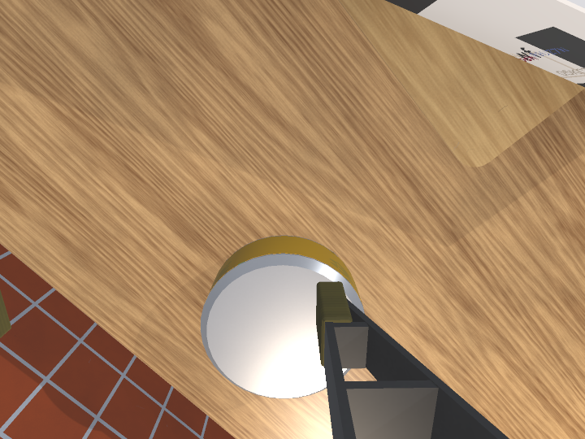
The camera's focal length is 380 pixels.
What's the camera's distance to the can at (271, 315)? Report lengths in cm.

19.0 centimetres.

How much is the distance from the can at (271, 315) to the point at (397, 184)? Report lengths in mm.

96 millimetres.

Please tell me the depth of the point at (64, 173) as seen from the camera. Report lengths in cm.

20.4 centimetres.

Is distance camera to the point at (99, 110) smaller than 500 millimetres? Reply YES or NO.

YES.

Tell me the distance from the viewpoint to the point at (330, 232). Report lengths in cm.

21.4 centimetres.

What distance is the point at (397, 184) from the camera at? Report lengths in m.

0.206 metres.

